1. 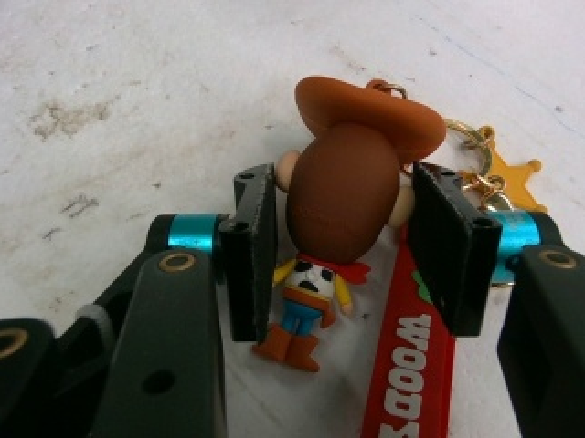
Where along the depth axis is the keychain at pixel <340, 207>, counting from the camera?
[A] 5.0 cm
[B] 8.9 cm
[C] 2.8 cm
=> [B] 8.9 cm
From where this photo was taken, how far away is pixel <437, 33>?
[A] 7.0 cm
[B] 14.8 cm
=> [B] 14.8 cm
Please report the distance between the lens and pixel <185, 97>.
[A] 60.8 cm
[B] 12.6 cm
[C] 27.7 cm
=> [B] 12.6 cm
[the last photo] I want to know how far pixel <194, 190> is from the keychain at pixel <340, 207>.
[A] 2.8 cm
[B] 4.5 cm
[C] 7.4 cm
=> [B] 4.5 cm
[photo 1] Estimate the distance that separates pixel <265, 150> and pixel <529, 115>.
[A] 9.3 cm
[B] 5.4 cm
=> [A] 9.3 cm
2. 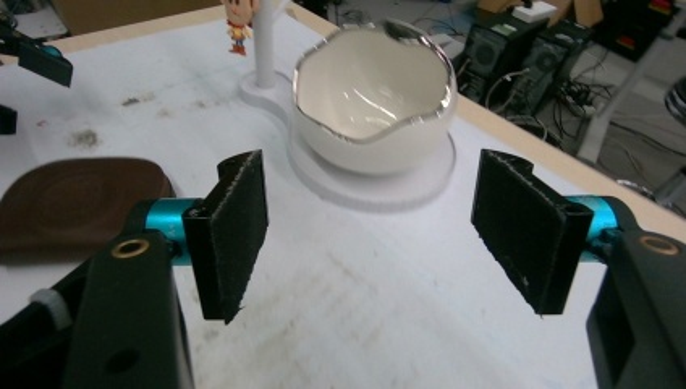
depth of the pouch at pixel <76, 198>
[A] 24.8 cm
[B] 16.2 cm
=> [A] 24.8 cm
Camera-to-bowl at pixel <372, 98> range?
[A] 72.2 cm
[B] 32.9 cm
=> [B] 32.9 cm
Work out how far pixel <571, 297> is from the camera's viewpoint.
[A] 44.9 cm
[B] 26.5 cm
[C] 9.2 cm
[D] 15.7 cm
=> [B] 26.5 cm
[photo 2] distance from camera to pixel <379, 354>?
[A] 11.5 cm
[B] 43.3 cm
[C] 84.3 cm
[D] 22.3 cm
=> [D] 22.3 cm
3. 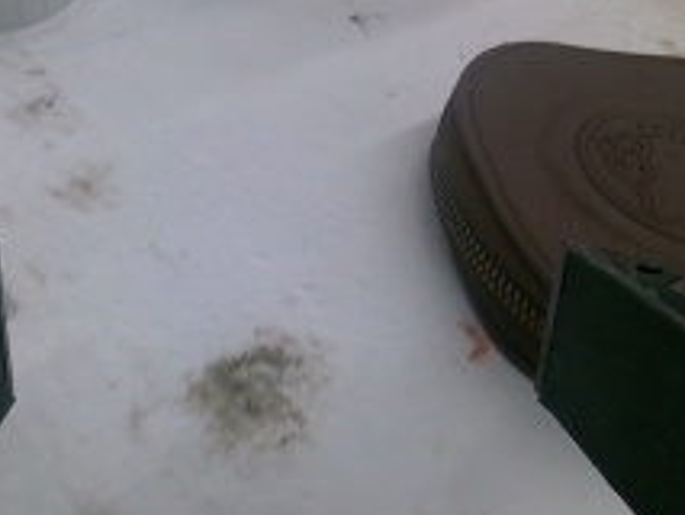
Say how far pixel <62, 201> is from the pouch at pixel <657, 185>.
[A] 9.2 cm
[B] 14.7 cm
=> [B] 14.7 cm
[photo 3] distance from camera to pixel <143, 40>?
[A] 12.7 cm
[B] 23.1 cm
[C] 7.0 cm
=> [B] 23.1 cm
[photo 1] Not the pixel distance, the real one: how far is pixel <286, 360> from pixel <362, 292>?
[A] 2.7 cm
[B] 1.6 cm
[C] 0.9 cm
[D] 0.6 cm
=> [A] 2.7 cm
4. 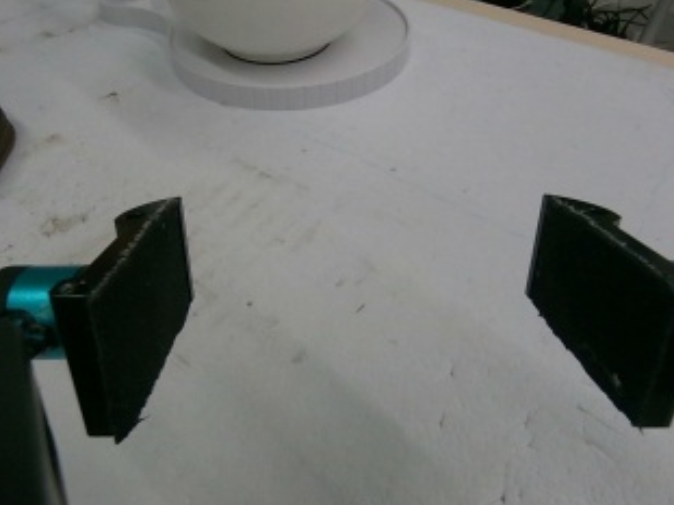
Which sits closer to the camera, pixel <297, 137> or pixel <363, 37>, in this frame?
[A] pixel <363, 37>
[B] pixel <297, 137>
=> [B] pixel <297, 137>
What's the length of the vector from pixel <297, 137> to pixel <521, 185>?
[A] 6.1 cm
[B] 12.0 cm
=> [B] 12.0 cm
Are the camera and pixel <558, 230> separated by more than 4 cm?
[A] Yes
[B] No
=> [A] Yes
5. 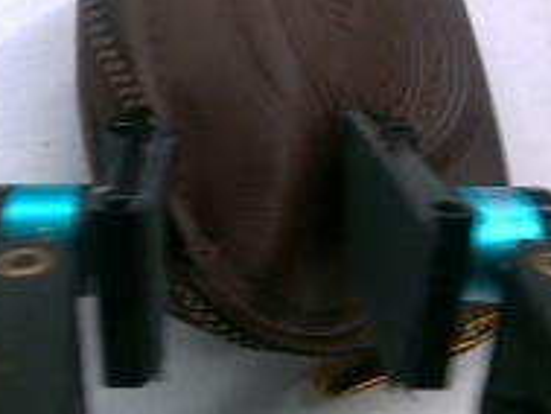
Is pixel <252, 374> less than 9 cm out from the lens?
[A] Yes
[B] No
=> [B] No
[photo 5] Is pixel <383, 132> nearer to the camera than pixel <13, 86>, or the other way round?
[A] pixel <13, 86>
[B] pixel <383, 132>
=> [B] pixel <383, 132>
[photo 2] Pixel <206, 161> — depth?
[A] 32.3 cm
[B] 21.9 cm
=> [A] 32.3 cm
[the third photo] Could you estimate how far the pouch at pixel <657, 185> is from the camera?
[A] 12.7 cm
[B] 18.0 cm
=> [B] 18.0 cm
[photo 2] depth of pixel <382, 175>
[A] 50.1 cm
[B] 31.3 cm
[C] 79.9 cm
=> [B] 31.3 cm
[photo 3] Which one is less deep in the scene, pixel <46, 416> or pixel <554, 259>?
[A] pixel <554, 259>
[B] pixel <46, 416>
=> [B] pixel <46, 416>
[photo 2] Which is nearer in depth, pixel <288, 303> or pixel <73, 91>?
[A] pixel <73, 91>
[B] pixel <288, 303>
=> [B] pixel <288, 303>
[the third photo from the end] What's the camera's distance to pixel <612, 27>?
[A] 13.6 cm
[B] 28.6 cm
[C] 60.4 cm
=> [B] 28.6 cm
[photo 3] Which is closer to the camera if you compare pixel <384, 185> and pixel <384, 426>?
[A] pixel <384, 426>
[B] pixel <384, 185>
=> [A] pixel <384, 426>
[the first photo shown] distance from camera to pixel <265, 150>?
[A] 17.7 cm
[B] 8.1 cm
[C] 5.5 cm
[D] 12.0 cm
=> [D] 12.0 cm
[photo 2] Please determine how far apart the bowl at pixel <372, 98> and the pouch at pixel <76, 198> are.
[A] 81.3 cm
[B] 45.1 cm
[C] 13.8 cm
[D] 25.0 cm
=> [D] 25.0 cm
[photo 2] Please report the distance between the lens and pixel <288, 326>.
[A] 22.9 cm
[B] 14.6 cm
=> [A] 22.9 cm
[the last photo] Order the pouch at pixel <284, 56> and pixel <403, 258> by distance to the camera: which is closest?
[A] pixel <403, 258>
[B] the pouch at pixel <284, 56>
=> [A] pixel <403, 258>
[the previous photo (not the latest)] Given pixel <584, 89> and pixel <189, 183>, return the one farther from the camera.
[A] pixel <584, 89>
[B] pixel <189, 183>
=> [A] pixel <584, 89>
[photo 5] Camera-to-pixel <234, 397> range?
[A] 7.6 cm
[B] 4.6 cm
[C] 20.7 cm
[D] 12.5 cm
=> [D] 12.5 cm
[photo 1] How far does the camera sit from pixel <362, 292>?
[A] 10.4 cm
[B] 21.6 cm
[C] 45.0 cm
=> [A] 10.4 cm
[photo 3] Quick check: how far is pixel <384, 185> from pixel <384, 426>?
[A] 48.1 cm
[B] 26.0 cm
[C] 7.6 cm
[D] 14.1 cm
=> [C] 7.6 cm
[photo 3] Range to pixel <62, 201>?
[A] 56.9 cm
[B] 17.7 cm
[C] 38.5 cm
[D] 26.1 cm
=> [B] 17.7 cm
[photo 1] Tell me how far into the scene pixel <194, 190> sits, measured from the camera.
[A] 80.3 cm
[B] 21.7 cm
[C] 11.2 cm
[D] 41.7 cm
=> [C] 11.2 cm
